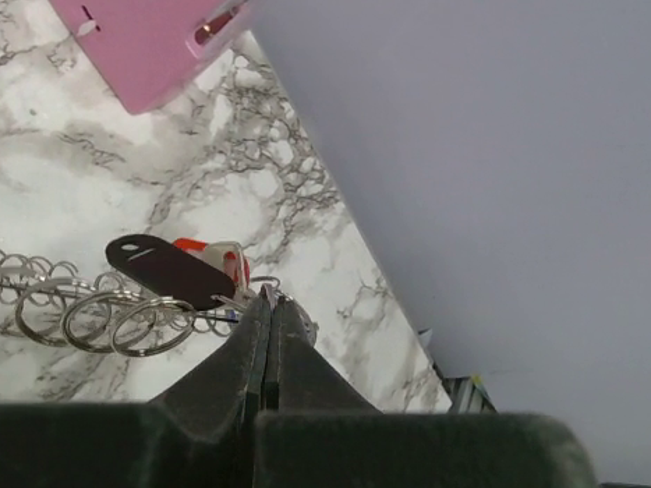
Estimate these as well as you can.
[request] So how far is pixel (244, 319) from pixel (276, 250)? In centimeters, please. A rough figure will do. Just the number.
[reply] 31
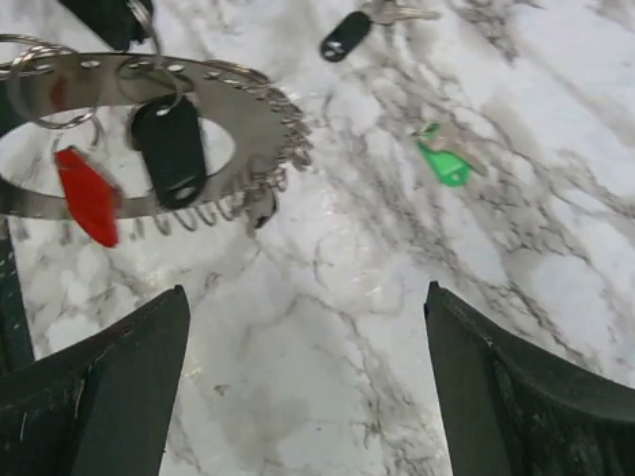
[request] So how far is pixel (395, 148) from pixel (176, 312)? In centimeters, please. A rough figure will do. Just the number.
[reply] 26
